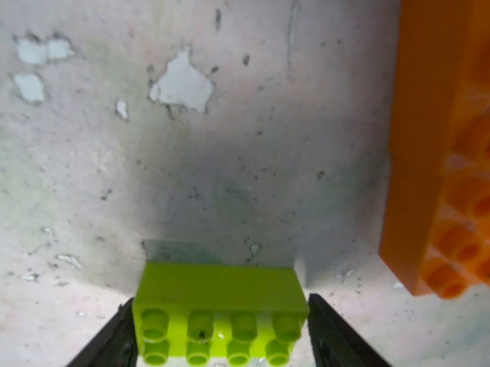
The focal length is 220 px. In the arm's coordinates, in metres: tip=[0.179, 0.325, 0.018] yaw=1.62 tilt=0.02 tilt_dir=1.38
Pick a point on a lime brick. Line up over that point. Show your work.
Lime brick: pixel (220, 318)
Where the gripper would land: (220, 304)
Offset right in the image: about 0.000 m
Offset up in the image: about 0.012 m, ignoring height (the point only appears below the landing spot because of the viewpoint)
Image right, in the arm's axes = (cos(yaw), sin(yaw)) = (cos(1.62), sin(1.62)) = (-0.049, 0.999)
Image up, in the arm's axes = (-sin(yaw), cos(yaw)) = (-0.999, -0.049)
Move = offset right * image right + offset up * image up = 0.000 * (-0.049, 0.999) + 0.012 * (-0.999, -0.049) = (-0.012, -0.001) m
New position = tip + move = (0.179, 0.325) + (-0.012, -0.001) = (0.167, 0.324) m
Length of the move = sqrt((-0.012)^2 + (-0.001)^2) = 0.012 m
Lined up before the move (within 0.02 m)? 0.012 < 0.02, so yes
